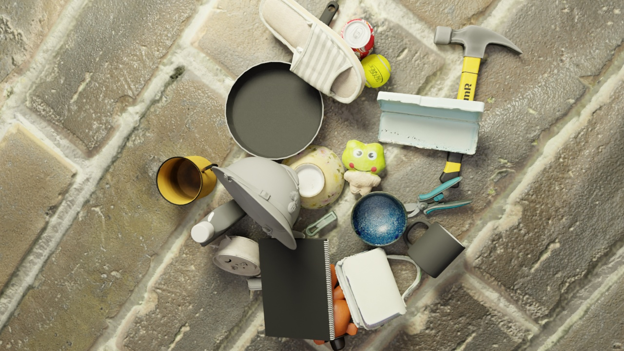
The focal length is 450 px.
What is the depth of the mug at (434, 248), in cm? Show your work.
Edges: (407, 225), (448, 265)
Actual size parallel to the image plane: about 11.8 cm
Size in pixels = sqrt((448 - 407)^2 + (265 - 225)^2) = 57 px
Distance from the camera = focal length * actual size / size in pixels = 450 * 11.8 / 57 = 93.2 cm
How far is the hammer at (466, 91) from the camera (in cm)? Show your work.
Edges: (441, 25), (448, 180)
Actual size parallel to the image plane: about 31.3 cm
Size in pixels = sqrt((448 - 441)^2 + (180 - 25)^2) = 155 px
Distance from the camera = focal length * actual size / size in pixels = 450 * 31.3 / 155 = 90.9 cm
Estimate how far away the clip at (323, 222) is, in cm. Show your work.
Edges: (306, 235), (336, 215)
Actual size parallel to the image plane: about 7.9 cm
Size in pixels = sqrt((336 - 306)^2 + (235 - 215)^2) = 36 px
Distance from the camera = focal length * actual size / size in pixels = 450 * 7.9 / 36 = 98.8 cm
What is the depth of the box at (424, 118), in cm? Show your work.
Edges: (380, 118), (479, 129)
Actual size parallel to the image plane: about 19.5 cm
Size in pixels = sqrt((479 - 380)^2 + (129 - 118)^2) = 100 px
Distance from the camera = focal length * actual size / size in pixels = 450 * 19.5 / 100 = 87.8 cm
